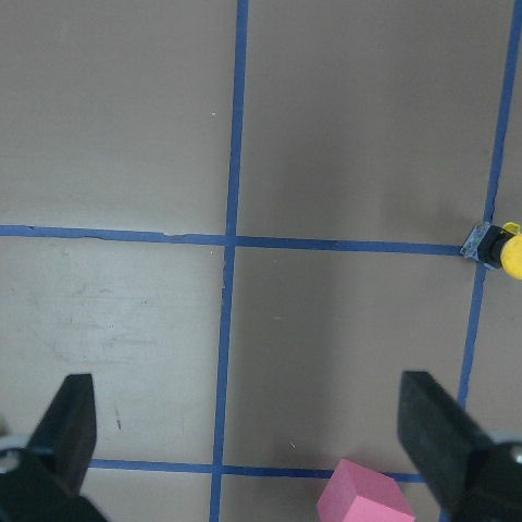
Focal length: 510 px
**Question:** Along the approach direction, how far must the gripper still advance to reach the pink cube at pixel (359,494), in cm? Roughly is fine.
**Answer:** 26cm.

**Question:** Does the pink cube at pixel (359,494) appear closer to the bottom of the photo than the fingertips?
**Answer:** Yes.

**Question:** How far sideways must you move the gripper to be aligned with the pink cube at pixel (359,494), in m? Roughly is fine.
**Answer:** Right 0.12m.

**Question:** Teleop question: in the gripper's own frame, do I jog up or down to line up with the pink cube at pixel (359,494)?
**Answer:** Down.

